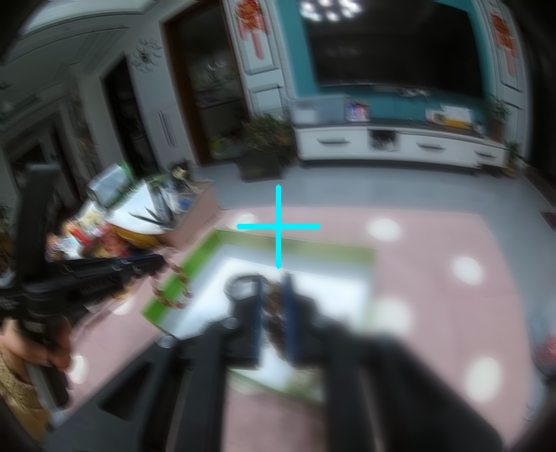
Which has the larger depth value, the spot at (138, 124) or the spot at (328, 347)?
spot at (138, 124)
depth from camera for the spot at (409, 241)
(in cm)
35.1
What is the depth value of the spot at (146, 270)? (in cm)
17.5
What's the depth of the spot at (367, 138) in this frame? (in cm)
147.9
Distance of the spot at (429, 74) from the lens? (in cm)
110.0
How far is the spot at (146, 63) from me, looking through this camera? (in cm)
180.7
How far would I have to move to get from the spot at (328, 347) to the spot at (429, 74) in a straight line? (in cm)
212.1
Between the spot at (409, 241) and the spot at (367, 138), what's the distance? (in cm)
141.8
